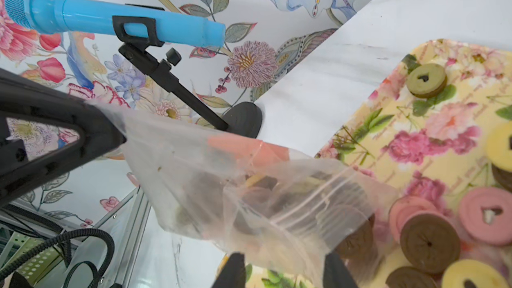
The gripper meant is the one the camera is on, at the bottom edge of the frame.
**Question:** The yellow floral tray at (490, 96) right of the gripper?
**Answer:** yes

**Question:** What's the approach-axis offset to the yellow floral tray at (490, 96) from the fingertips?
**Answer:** about 4.6 inches

